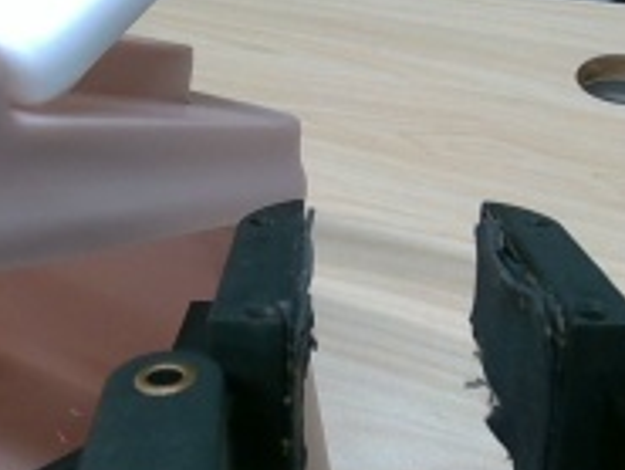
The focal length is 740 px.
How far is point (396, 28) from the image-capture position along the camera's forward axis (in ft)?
1.512

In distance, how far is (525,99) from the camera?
0.391 m

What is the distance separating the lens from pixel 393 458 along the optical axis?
0.843 ft

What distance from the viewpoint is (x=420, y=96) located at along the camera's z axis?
1.333ft

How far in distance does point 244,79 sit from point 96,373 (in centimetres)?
22.2

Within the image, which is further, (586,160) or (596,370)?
(586,160)

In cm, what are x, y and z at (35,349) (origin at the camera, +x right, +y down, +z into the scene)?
(-10.9, 4.5, 29.3)

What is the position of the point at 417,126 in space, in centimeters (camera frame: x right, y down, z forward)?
(5.6, -5.7, 38.7)

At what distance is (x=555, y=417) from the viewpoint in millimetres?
78

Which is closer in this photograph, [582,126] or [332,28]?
[582,126]

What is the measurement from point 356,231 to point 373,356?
6.9 cm

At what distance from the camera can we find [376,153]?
0.374 m

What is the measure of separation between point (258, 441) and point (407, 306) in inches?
9.23

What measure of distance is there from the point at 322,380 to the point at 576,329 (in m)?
0.215

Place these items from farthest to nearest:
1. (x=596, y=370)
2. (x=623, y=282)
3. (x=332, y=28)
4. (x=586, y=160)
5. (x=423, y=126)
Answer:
1. (x=332, y=28)
2. (x=423, y=126)
3. (x=586, y=160)
4. (x=623, y=282)
5. (x=596, y=370)

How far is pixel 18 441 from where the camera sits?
0.272 metres

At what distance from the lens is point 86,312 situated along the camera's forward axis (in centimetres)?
25.0

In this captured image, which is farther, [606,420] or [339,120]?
[339,120]

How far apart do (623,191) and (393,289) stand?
0.119m

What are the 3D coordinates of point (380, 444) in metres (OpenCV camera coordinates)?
(0.024, 0.074, 0.261)

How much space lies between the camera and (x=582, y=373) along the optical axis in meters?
0.075

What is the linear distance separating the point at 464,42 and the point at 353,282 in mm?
200

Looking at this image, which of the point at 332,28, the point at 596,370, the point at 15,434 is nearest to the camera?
the point at 596,370
